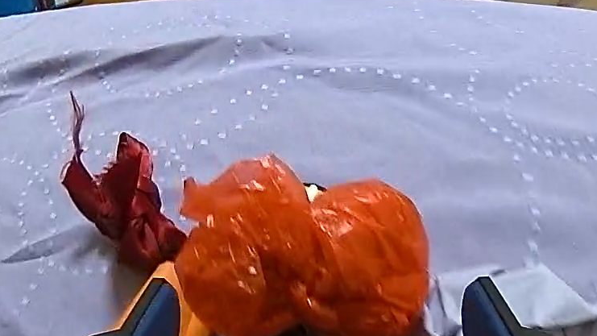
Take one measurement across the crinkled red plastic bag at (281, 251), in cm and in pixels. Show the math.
Physical size ≈ 6.8 cm
Edges: (184, 246), (428, 261)
Apparent size = √((428 - 184)² + (261 - 246)²) = 244 px
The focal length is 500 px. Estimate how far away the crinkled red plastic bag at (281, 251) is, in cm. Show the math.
Distance = focal length × physical size / apparent size = 500 × 6.8 / 244 = 13.9 cm
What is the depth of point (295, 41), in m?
0.28
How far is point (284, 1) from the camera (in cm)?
32.2
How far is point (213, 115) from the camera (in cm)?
24.9
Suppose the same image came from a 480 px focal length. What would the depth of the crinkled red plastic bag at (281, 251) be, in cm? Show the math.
Distance = focal length × physical size / apparent size = 480 × 6.8 / 244 = 13.4 cm
